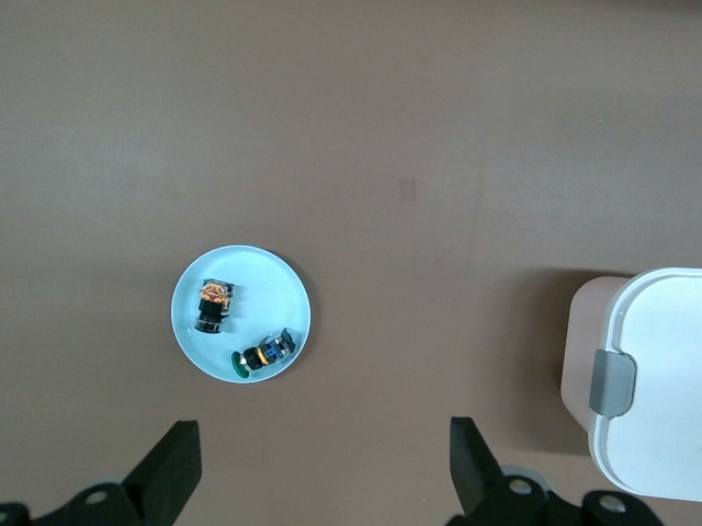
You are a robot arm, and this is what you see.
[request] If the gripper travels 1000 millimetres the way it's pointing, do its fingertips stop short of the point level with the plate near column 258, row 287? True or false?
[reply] False
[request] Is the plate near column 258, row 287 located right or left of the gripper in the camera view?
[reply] Left
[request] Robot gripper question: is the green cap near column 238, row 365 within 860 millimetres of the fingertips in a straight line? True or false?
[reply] True
